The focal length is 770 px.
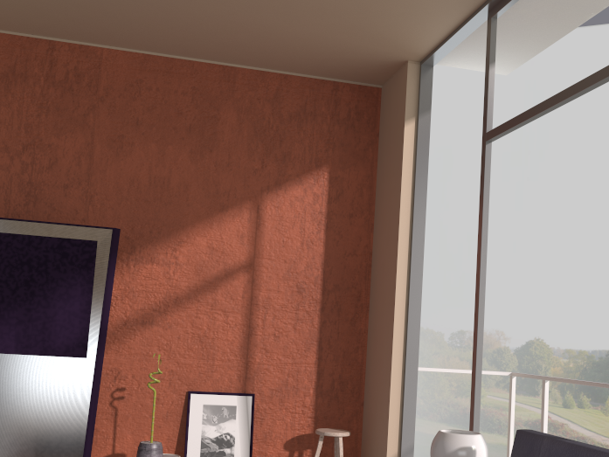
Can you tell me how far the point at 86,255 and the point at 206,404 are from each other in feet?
4.29

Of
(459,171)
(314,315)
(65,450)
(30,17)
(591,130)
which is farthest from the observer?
(459,171)

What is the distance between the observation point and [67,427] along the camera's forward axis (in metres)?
4.68

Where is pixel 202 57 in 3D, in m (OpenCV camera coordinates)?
(-0.72, -1.21, 5.57)

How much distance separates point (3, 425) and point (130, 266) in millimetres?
1311

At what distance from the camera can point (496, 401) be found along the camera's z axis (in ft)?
69.5

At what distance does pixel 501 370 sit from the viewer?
21.3m

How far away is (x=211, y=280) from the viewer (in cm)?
544

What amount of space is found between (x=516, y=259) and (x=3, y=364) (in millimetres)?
18596

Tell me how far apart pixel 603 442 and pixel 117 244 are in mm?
18163

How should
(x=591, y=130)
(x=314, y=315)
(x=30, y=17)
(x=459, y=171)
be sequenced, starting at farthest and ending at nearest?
(x=459, y=171)
(x=591, y=130)
(x=314, y=315)
(x=30, y=17)

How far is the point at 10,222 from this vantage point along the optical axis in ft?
15.9

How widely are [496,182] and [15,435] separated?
1919 centimetres

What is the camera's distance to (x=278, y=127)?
5.68 meters

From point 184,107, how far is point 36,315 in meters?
1.78

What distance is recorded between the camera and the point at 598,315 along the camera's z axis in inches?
800

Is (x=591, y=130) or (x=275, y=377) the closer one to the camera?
(x=275, y=377)

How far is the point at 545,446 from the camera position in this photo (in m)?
2.49

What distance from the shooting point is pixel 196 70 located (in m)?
5.60

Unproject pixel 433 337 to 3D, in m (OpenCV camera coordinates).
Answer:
(3.77, 3.18, 22.31)

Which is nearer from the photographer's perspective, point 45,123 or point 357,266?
point 45,123

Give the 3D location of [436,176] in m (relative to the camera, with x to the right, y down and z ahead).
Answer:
(3.93, -1.56, 23.05)

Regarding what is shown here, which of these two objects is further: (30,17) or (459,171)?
(459,171)
